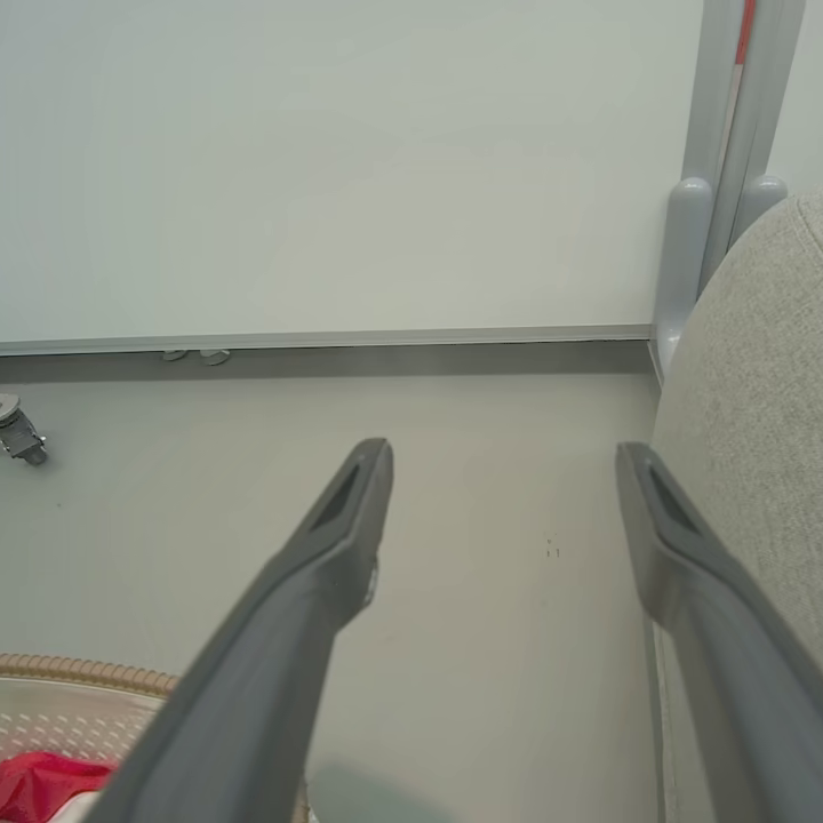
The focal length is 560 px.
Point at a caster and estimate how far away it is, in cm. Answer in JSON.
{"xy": [17, 438], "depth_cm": 60.2}
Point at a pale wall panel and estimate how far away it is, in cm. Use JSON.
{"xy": [266, 173], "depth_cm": 54.0}
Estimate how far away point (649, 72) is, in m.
0.467
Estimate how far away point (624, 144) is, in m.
0.506
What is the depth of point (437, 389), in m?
0.683
